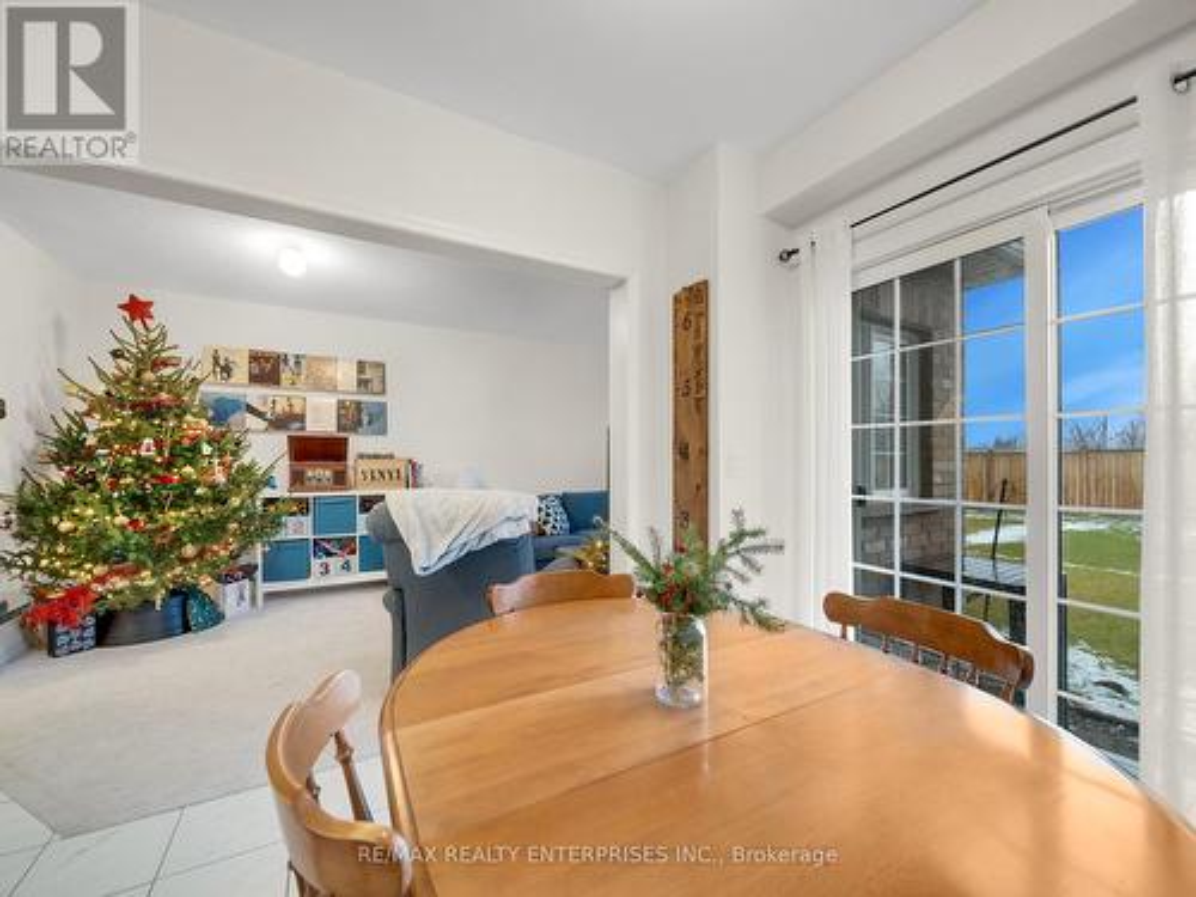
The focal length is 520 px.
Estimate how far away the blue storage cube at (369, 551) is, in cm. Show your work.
Edge pixels: (367, 535), (367, 572)
Actual size ≈ 34.4 cm
Size in the image = 572 − 535 = 37 px
Depth = focal length × actual size / size in the image = 520 × 34.4 / 37 = 483.5 cm
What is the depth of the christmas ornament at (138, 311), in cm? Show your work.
Edge pixels: (118, 309), (154, 309)
Actual size ≈ 23.5 cm
Size in the image = 154 − 118 = 36 px
Depth = focal length × actual size / size in the image = 520 × 23.5 / 36 = 339.4 cm
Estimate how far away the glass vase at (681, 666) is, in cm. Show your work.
Edge pixels: (686, 615), (681, 707)
Actual size ≈ 16.8 cm
Size in the image = √((686 − 681)² + (707 − 615)²) = 92 px
Depth = focal length × actual size / size in the image = 520 × 16.8 / 92 = 95.0 cm
